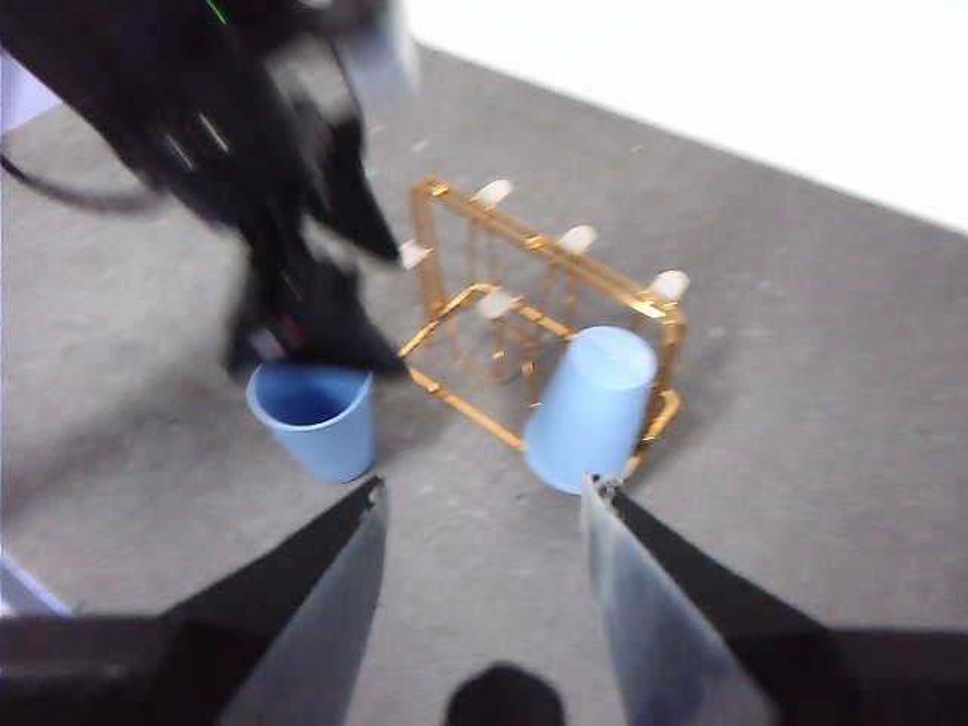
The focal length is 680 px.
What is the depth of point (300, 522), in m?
0.527
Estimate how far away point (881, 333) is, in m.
0.642
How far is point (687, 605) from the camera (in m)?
0.085
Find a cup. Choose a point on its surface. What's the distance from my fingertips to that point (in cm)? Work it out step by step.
Where the fingertips would meet: pixel (495, 492), depth ≈ 13.4 cm
Cup: pixel (318, 407), depth ≈ 54.7 cm
Ahead = object depth - fingertip depth = 54.7 - 13.4 = 41.3 cm
Right of the fingertips ≈ -14.2 cm
Down from the fingertips ≈ 1.2 cm
Total distance = √(ahead² + right² + down²) = √(41.3² + (-14.2)² + 1.2²) = 43.7 cm
